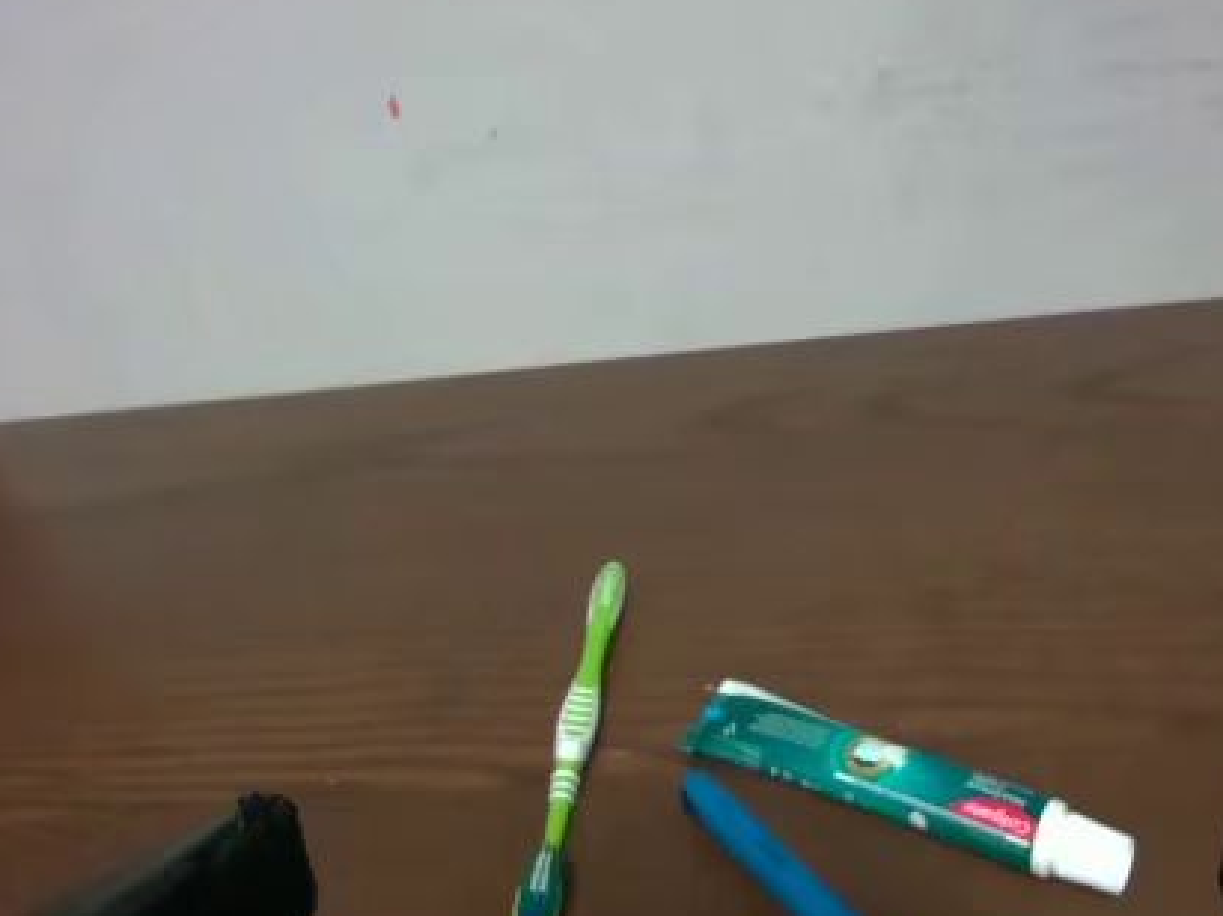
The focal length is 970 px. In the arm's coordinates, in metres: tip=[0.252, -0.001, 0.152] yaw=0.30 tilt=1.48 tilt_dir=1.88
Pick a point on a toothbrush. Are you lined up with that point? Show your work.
Toothbrush: at (540, 893)
Spot straight below the gripper: below the image
Gap right in the image ≈ -0.070 m
Gap up in the image ≈ 0.112 m
Image right, in the arm's axes = (cos(yaw), sin(yaw)) = (cos(0.30), sin(0.30)) = (0.955, 0.296)
Image up, in the arm's axes = (-sin(yaw), cos(yaw)) = (-0.296, 0.955)
Move = gap right · image right + gap up · image up = -0.070 · (0.955, 0.296) + 0.112 · (-0.296, 0.955) = (-0.100, 0.086) m
Goal = tip + move = (0.252, -0.001) + (-0.100, 0.086) = (0.152, 0.085) m
Distance to move = √((-0.100)² + 0.086²) = 0.132 m
Lined up (within 0.02 m)? 0.132 ≥ 0.02, so no
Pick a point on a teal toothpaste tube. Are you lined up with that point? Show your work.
Teal toothpaste tube: at (757, 733)
Spot straight below the gripper: below the image
Gap right in the image ≈ -0.008 m
Gap up in the image ≈ 0.165 m
Image right, in the arm's axes = (cos(yaw), sin(yaw)) = (cos(0.30), sin(0.30)) = (0.955, 0.296)
Image up, in the arm's axes = (-sin(yaw), cos(yaw)) = (-0.296, 0.955)
Move = gap right · image right + gap up · image up = -0.008 · (0.955, 0.296) + 0.165 · (-0.296, 0.955) = (-0.056, 0.155) m
Goal = tip + move = (0.252, -0.001) + (-0.056, 0.155) = (0.196, 0.154) m
Distance to move = √((-0.056)² + 0.155²) = 0.165 m
Lined up (within 0.02 m)? 0.165 ≥ 0.02, so no
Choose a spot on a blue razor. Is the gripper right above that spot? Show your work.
Blue razor: at (790, 881)
Spot straight below the gripper: below the image
Gap right in the image ≈ 0.001 m
Gap up in the image ≈ 0.105 m
Image right, in the arm's axes = (cos(yaw), sin(yaw)) = (cos(0.30), sin(0.30)) = (0.955, 0.296)
Image up, in the arm's axes = (-sin(yaw), cos(yaw)) = (-0.296, 0.955)
Move = gap right · image right + gap up · image up = 0.001 · (0.955, 0.296) + 0.105 · (-0.296, 0.955) = (-0.030, 0.101) m
Goal = tip + move = (0.252, -0.001) + (-0.030, 0.101) = (0.222, 0.100) m
Distance to move = √((-0.030)² + 0.101²) = 0.105 m
Lined up (within 0.02 m)? 0.105 ≥ 0.02, so no
